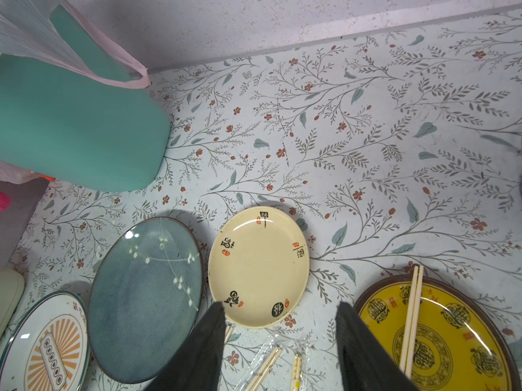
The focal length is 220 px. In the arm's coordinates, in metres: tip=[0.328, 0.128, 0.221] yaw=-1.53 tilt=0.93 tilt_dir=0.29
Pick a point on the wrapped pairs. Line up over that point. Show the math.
Wrapped pairs: at (264, 366)
Where the gripper would land: (332, 304)
Gap right in the picture ≈ -0.090 m
Gap up in the picture ≈ -0.066 m
Picture right, in the arm's axes = (cos(yaw), sin(yaw)) = (cos(-1.53), sin(-1.53)) = (0.041, -0.999)
Picture up, in the arm's axes = (-sin(yaw), cos(yaw)) = (0.999, 0.041)
Move = gap right · picture right + gap up · picture up = -0.090 · (0.041, -0.999) + (-0.066) · (0.999, 0.041) = (-0.070, 0.087) m
New position = tip + move = (0.328, 0.128) + (-0.070, 0.087) = (0.258, 0.215) m
Distance to move = √((-0.070)² + 0.087²) = 0.112 m
Lined up to begin with (within 0.02 m)? 0.112 ≥ 0.02, so no
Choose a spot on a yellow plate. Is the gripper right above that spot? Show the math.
Yellow plate: at (461, 339)
Where the gripper would land: (332, 304)
Gap right in the picture ≈ 0.129 m
Gap up in the picture ≈ -0.028 m
Picture right, in the arm's axes = (cos(yaw), sin(yaw)) = (cos(-1.53), sin(-1.53)) = (0.041, -0.999)
Picture up, in the arm's axes = (-sin(yaw), cos(yaw)) = (0.999, 0.041)
Move = gap right · picture right + gap up · picture up = 0.129 · (0.041, -0.999) + (-0.028) · (0.999, 0.041) = (-0.023, -0.130) m
New position = tip + move = (0.328, 0.128) + (-0.023, -0.130) = (0.305, -0.002) m
Distance to move = √((-0.023)² + (-0.130)²) = 0.132 m
Lined up (within 0.02 m)? 0.132 ≥ 0.02, so no
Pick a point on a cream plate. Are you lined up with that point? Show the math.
Cream plate: at (257, 267)
Where the gripper would land: (332, 304)
Gap right in the picture ≈ -0.103 m
Gap up in the picture ≈ 0.045 m
Picture right, in the arm's axes = (cos(yaw), sin(yaw)) = (cos(-1.53), sin(-1.53)) = (0.041, -0.999)
Picture up, in the arm's axes = (-sin(yaw), cos(yaw)) = (0.999, 0.041)
Move = gap right · picture right + gap up · picture up = -0.103 · (0.041, -0.999) + 0.045 · (0.999, 0.041) = (0.041, 0.105) m
New position = tip + move = (0.328, 0.128) + (0.041, 0.105) = (0.369, 0.233) m
Distance to move = √(0.041² + 0.105²) = 0.113 m
Lined up (within 0.02 m)? 0.113 ≥ 0.02, so no
